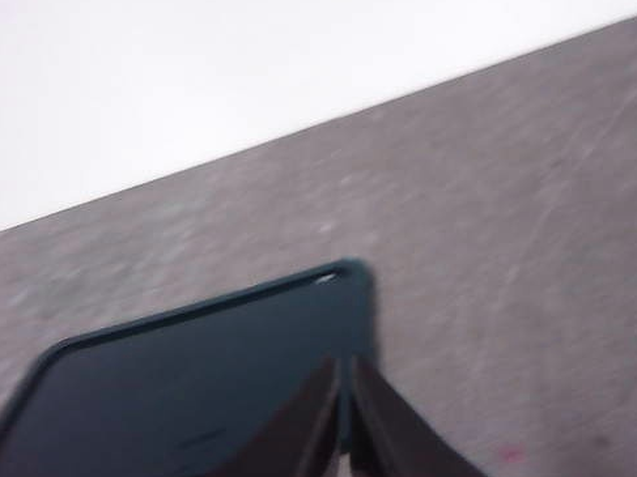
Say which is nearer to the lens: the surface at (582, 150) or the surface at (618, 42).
surface at (582, 150)
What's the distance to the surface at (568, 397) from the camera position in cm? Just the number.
26.1
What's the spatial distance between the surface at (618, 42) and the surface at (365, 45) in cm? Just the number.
26.6
